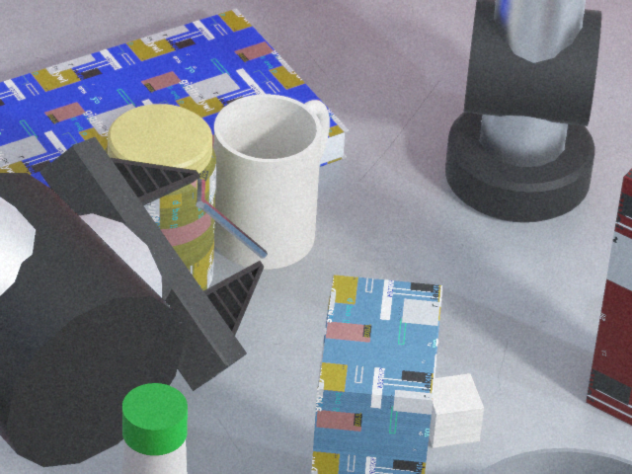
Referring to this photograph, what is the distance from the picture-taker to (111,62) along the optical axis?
180.6 centimetres

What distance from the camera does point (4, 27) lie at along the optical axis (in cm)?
187.2

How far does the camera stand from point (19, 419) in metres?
1.245

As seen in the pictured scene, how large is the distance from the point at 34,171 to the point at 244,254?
6.14 inches

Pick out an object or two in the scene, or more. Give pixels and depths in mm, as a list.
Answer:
- block (455, 412): 1555 mm

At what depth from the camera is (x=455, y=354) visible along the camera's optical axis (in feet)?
5.367

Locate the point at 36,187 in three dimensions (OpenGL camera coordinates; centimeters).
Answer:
(-14.4, 2.6, -131.0)

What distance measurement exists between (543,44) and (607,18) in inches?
10.73

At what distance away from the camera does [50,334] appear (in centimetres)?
122.6

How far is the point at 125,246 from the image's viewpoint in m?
1.332

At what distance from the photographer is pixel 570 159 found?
1733mm

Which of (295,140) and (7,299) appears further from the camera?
(295,140)

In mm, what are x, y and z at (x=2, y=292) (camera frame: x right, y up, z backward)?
(-154, -27, -1248)

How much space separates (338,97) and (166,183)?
35.7 centimetres

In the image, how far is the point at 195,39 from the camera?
1830 millimetres

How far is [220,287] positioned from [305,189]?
206 mm

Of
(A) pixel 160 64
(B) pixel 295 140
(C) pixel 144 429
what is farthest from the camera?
(A) pixel 160 64
